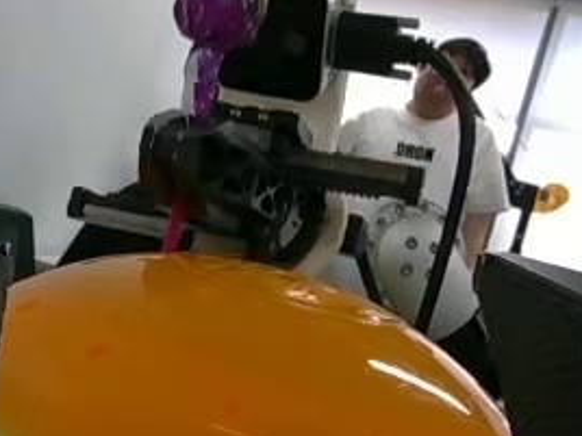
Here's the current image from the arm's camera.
From this vantage point, how far off is the spot at pixel <179, 231>? -> 26.0 centimetres.
Give me the depth of the spot at pixel <320, 211>. -> 31.3 centimetres.
how far away is the spot at pixel <216, 428> from the camera in this shot -> 16.7 centimetres.
depth check: the spot at pixel <318, 335> vs the spot at pixel <235, 3>, which is farther -> The spot at pixel <235, 3>.
the depth at the spot at pixel <515, 313>? -> 10.0 centimetres.
What's the depth to the spot at pixel <459, 391>? -> 20.2 centimetres.
how far apart the spot at pixel <179, 231> and the spot at pixel <459, 391> -> 9.9 centimetres.
Report the point-to-point distance between the spot at pixel <235, 3> and the spot at pixel <320, 211>. -> 9.5 centimetres.
